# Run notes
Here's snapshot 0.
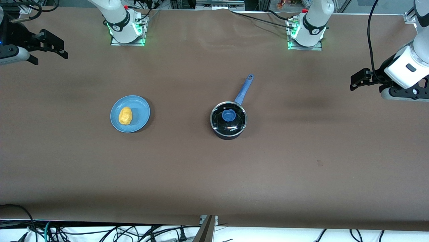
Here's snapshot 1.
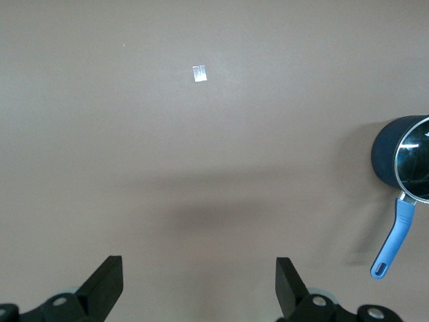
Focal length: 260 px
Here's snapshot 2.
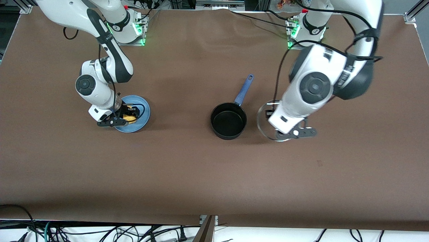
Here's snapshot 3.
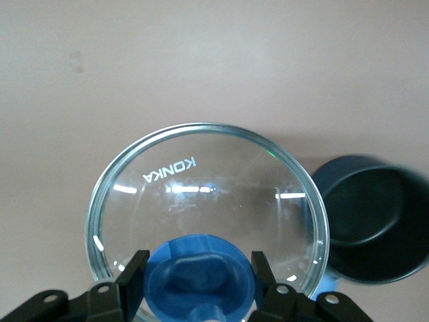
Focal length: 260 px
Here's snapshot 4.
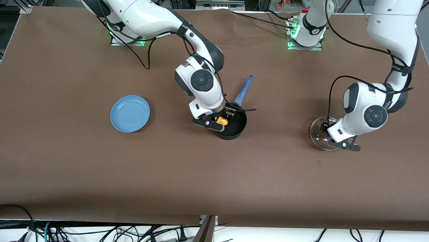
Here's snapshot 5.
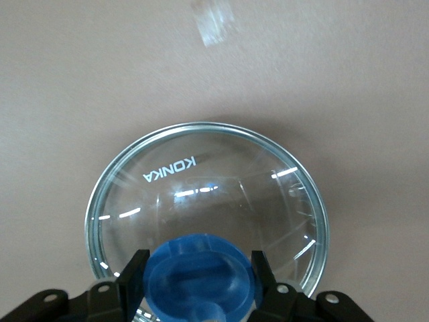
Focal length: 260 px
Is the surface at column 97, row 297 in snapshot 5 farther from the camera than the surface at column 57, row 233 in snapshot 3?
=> No
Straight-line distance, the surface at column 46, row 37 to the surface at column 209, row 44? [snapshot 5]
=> 11.1 cm
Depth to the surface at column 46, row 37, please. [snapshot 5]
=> 17.6 cm
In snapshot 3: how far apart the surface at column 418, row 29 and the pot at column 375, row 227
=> 28.8 cm
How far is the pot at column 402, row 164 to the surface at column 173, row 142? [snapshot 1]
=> 49.0 cm
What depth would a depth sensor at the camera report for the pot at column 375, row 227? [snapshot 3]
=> 41.0 cm
